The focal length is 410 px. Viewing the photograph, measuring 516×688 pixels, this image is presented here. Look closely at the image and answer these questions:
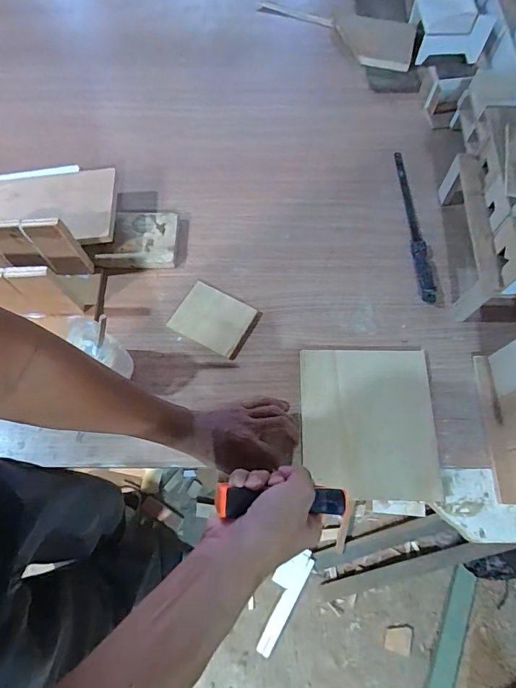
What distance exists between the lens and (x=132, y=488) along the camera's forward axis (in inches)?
48.17

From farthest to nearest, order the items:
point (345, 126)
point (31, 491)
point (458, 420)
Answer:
point (345, 126) → point (458, 420) → point (31, 491)

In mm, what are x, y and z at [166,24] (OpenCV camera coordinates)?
(-194, -678, 865)

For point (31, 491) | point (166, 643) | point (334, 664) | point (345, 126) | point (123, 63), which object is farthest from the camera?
point (334, 664)

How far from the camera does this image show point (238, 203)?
2.265 feet

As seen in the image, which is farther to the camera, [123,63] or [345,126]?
[123,63]

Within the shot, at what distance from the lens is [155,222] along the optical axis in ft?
2.15

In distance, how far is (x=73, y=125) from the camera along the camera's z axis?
0.77 m

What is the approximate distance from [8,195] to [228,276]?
14.52 inches

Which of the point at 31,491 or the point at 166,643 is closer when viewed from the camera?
the point at 166,643

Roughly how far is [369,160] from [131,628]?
734 mm

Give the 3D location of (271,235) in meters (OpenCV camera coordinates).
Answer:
(0.022, -0.176, 0.665)

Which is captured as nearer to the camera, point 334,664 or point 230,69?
point 230,69

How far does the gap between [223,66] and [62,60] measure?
0.34m

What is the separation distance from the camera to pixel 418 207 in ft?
2.23

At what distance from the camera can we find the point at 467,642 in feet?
3.49

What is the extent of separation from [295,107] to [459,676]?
4.565 feet

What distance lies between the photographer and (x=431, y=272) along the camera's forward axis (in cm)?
63.4

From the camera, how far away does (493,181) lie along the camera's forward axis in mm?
566

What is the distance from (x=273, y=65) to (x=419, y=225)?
44.3 cm

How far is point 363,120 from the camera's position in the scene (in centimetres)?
75.2

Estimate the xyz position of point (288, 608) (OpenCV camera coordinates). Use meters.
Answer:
(0.084, 0.719, 1.108)

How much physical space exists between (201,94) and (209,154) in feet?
0.50
